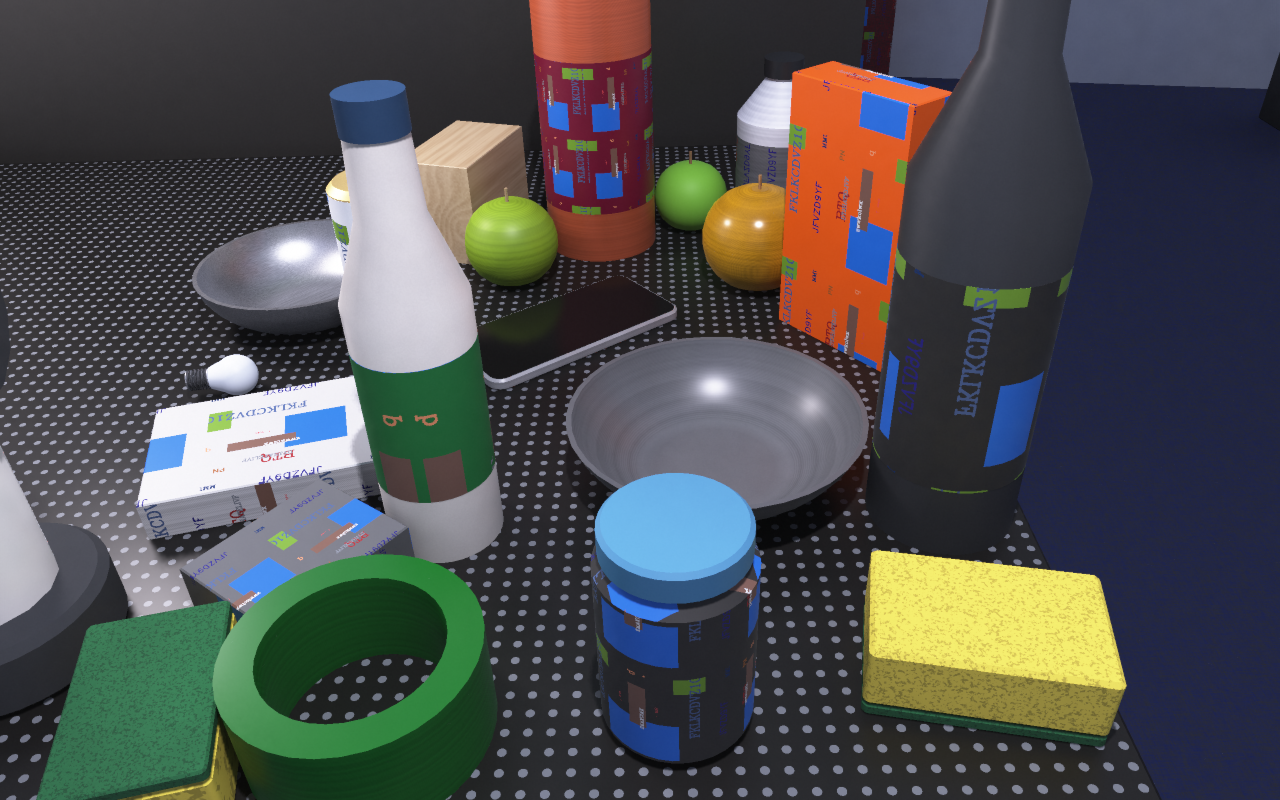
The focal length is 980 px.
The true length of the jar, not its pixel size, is 0.12 meters.
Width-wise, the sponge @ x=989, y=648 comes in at 0.07 meters.
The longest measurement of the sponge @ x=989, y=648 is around 0.10 meters.
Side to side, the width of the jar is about 0.06 meters.
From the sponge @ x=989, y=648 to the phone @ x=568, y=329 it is 0.37 meters.
